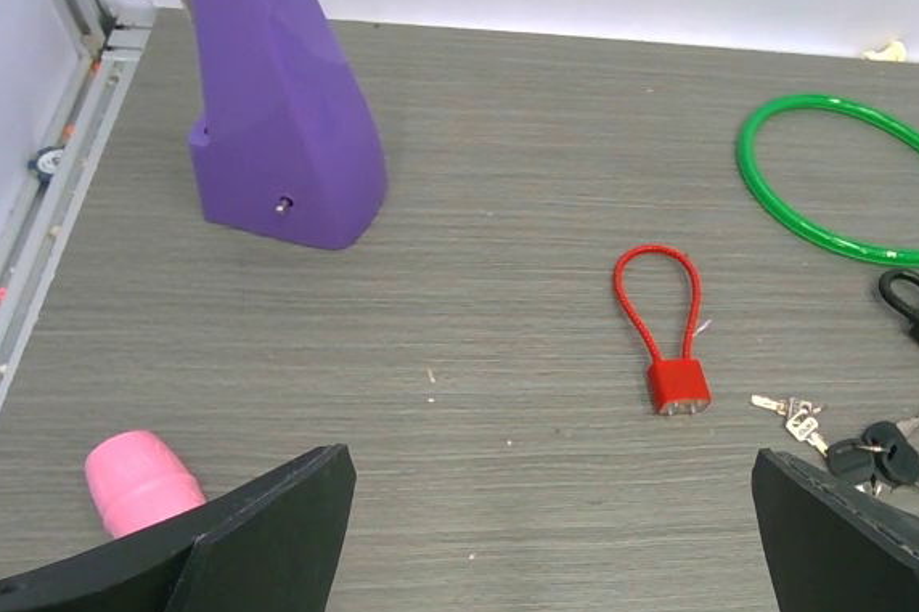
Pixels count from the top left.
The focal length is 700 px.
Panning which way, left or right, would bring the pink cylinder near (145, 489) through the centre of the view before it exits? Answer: left
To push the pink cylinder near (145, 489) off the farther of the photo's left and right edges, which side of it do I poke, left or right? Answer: left
